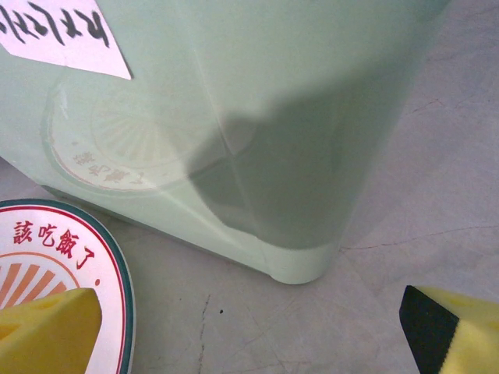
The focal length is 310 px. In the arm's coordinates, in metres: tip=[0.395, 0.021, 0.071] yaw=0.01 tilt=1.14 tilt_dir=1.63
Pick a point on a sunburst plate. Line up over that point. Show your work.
Sunburst plate: pixel (54, 265)
Going straight down, the gripper lands at: (262, 345)
Gap right in the picture ≈ -0.114 m
Gap up in the picture ≈ 0.041 m
Picture right, in the arm's axes = (cos(yaw), sin(yaw)) = (cos(0.01), sin(0.01)) = (1.000, 0.010)
Picture up, in the arm's axes = (-sin(yaw), cos(yaw)) = (-0.010, 1.000)
Move = gap right × picture right + gap up × picture up = -0.114 × (1.000, 0.010) + 0.041 × (-0.010, 1.000) = (-0.114, 0.040) m
Goal = tip + move = (0.395, 0.021) + (-0.114, 0.040) = (0.281, 0.061) m
Length of the move = √((-0.114)² + 0.040²) = 0.121 m
Lined up before the move (within 0.02 m)? 0.121 ≥ 0.02, so no
